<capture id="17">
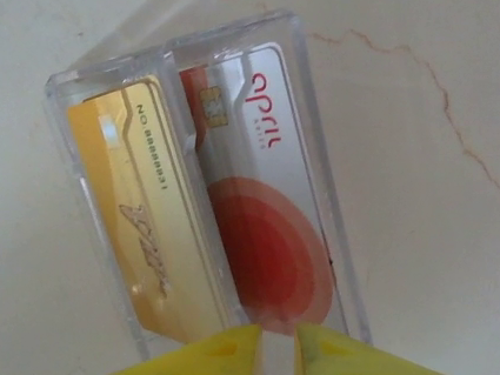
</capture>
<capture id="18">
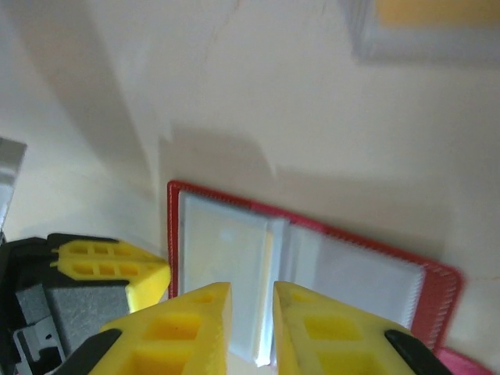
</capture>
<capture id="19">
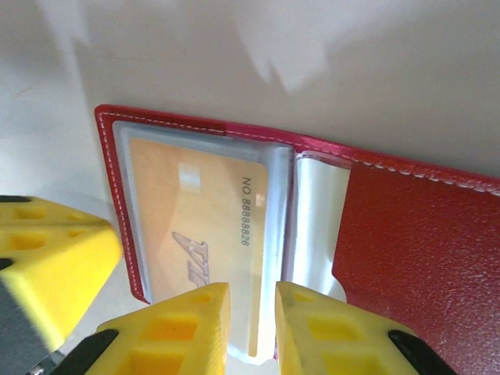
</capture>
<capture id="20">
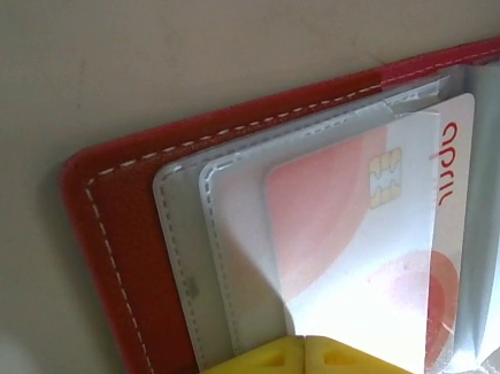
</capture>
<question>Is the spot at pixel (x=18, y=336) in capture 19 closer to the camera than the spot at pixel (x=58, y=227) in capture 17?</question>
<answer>yes</answer>
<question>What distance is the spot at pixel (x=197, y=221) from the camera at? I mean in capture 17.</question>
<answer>about 12.7 centimeters</answer>
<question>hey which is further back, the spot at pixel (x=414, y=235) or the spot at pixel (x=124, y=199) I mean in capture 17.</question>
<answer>the spot at pixel (x=414, y=235)</answer>
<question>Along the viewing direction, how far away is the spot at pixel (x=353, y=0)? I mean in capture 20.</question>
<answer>about 7.9 centimeters</answer>
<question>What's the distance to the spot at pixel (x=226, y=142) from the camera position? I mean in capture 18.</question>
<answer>about 16.8 centimeters</answer>
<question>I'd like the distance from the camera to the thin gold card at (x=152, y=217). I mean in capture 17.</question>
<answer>about 14.0 centimeters</answer>
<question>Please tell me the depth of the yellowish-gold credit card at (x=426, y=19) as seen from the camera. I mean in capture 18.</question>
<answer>about 10.9 centimeters</answer>
